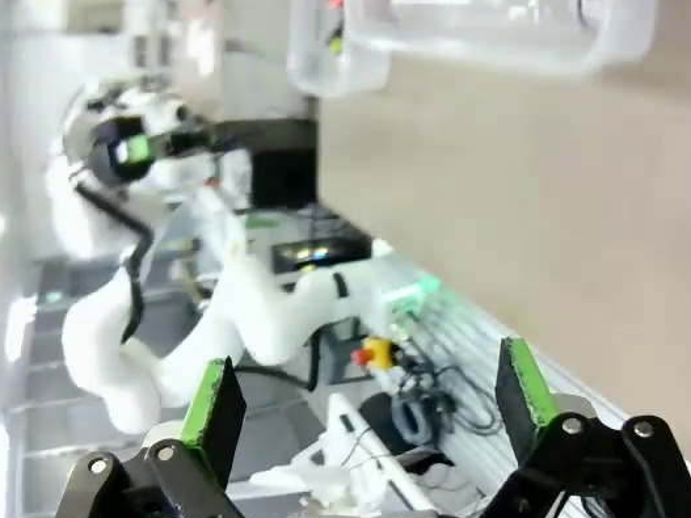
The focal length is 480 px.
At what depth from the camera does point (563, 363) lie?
523mm

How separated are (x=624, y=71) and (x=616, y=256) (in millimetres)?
191

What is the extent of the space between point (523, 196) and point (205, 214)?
7.304 feet

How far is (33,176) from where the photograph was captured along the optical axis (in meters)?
5.039

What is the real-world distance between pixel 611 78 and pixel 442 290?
1.939 ft

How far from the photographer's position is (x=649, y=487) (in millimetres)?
73

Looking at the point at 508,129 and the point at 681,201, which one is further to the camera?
the point at 508,129

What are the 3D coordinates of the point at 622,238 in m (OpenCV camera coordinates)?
(0.284, -0.021, 0.431)

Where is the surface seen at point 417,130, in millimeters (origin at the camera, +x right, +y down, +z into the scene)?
(111, -199, 711)

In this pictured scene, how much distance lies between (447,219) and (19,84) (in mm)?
6129

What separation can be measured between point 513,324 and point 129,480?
1.874 ft

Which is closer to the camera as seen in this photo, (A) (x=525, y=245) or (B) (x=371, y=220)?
(A) (x=525, y=245)

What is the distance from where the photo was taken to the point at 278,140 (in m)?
2.135

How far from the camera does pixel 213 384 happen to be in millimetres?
125

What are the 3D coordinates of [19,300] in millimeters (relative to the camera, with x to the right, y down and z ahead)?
(-3772, 501, 4573)

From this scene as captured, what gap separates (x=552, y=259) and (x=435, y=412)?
1.936 ft

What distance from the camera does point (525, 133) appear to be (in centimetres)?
52.7

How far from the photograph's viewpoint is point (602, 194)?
446 mm

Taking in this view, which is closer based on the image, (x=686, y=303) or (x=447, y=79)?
(x=686, y=303)

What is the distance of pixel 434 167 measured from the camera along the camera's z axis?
69.2 centimetres

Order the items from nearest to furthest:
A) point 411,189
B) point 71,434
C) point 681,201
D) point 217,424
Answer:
point 217,424 < point 681,201 < point 411,189 < point 71,434

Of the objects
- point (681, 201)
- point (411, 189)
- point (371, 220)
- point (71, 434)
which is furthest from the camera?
point (71, 434)

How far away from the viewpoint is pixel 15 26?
14.315 feet
